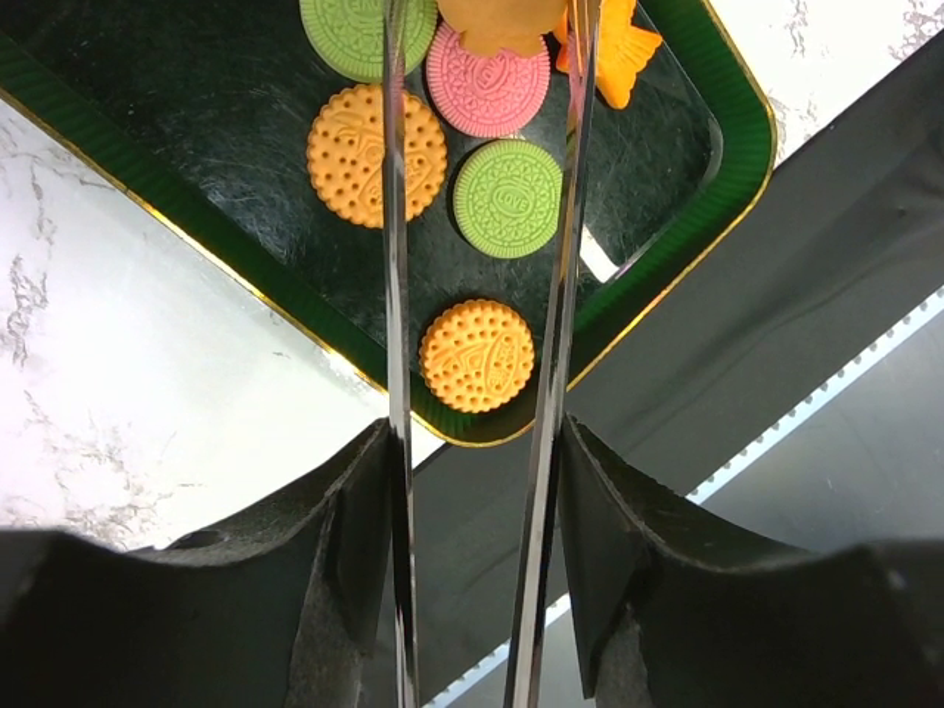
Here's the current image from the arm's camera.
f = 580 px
Current distance from fingertips to the scalloped orange cookie at 477,350 in metres? Answer in JSON.
=> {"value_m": 0.088}
